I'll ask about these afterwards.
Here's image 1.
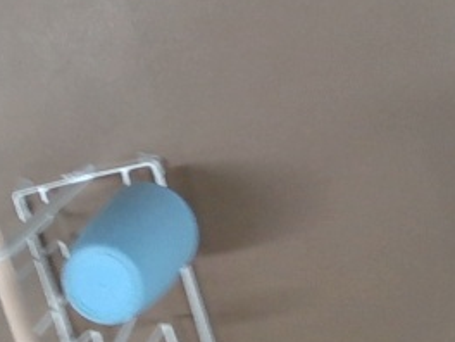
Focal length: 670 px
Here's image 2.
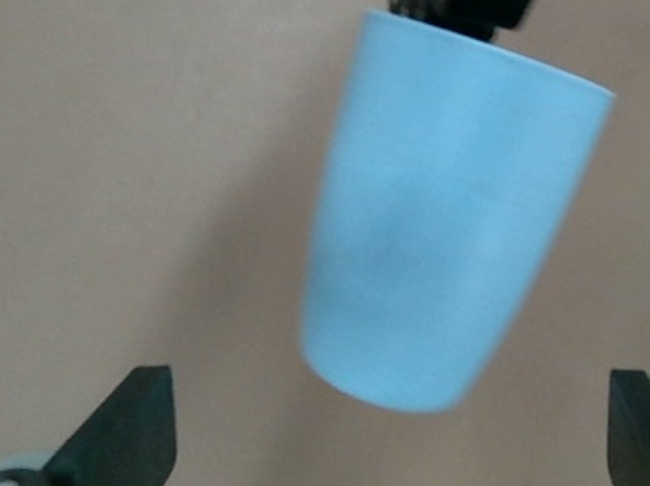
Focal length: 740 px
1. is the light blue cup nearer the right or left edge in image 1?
left
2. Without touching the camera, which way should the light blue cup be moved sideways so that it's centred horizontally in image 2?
left
